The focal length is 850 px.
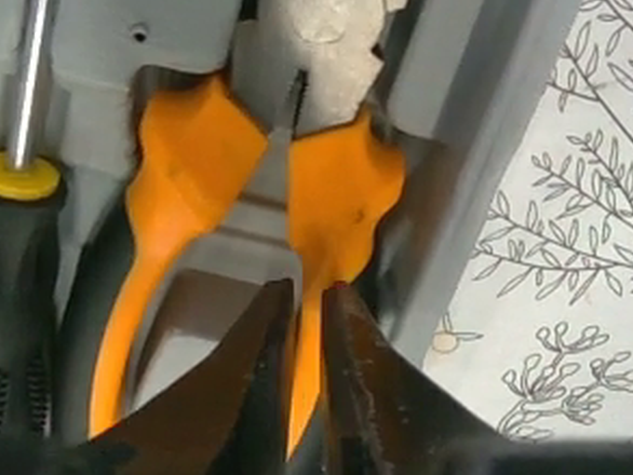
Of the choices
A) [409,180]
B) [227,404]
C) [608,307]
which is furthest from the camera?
[608,307]

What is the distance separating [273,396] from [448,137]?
6.0cm

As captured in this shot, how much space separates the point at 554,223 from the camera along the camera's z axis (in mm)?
174

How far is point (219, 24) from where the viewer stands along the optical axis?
13.0 centimetres

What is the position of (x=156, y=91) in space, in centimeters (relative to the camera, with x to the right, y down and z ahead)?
(-2.7, -2.5, 14.1)

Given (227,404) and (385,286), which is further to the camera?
(385,286)

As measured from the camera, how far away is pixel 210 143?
14.0cm

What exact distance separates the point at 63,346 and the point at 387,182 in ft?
0.224

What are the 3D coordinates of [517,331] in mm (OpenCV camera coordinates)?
(44, 20, 188)

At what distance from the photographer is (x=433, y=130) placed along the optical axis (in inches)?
5.63

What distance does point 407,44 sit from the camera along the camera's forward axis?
139 millimetres

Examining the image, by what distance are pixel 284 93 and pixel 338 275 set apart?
0.110 feet

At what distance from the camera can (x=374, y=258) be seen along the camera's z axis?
0.526 ft

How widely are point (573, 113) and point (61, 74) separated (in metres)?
0.094

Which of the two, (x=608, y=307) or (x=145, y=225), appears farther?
(x=608, y=307)

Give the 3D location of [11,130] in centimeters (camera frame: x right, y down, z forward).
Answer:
(-5.1, -1.8, 14.0)

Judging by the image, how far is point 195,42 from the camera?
13.1 centimetres

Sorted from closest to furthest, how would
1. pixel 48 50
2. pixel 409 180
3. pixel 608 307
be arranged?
pixel 48 50 < pixel 409 180 < pixel 608 307

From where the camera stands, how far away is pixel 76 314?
15.6 centimetres

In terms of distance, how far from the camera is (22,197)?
0.145m

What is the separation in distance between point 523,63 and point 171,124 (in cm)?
5.8

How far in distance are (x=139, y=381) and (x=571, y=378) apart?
97mm
